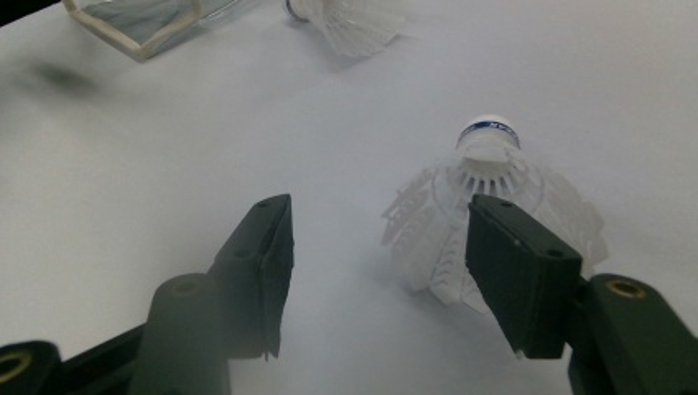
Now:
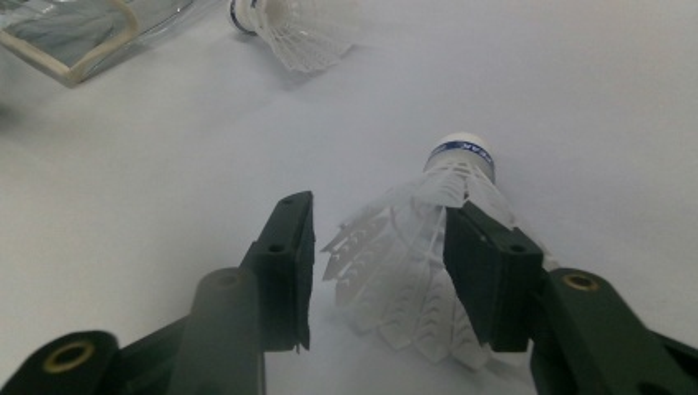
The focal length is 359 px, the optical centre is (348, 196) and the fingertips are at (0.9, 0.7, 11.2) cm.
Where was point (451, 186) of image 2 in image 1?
[481, 162]
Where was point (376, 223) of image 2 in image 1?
[421, 194]
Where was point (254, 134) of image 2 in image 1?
[302, 110]
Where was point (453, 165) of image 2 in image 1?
[482, 143]
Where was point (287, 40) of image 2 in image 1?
[336, 27]
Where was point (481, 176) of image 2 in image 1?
[506, 151]
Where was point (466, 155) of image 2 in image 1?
[494, 133]
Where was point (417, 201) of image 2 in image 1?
[452, 176]
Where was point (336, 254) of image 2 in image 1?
[391, 220]
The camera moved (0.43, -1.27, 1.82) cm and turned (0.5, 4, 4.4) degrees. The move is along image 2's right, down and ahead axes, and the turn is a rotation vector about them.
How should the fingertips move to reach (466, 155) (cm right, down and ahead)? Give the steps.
In image 1: (494, 133)
Lens distortion: small
Corrected for the turn = (494, 133) rotated by (-0.5, -4, -4.4) degrees = (460, 128)
Shift in y = 128 - 155 = -27 px
Pixels from centre = 128 - 196 = -68 px
Depth = (focal length * move down - pixels from centre * move ahead) / shift = (359 * (-1.27) - (-68) * 1.82) / (-27) = (-455.93 - (-123.76)) / (-27) = -332.17 / (-27) = 12.3 cm
Right of the camera = (x - centre x) * depth / focal length = (466 - 348) * 12.3 / 359 = 4.0 cm
Down from the camera = (y - centre y) * depth / focal length = (155 - 196) * 12.3 / 359 = -1.4 cm
From the fingertips = (right, down, depth) - fingertips = (4.0, -1.4, 12.3) - (0.9, 0.7, 11.2) = (3.1, -2.1, 1.1) cm
Between the fingers? no
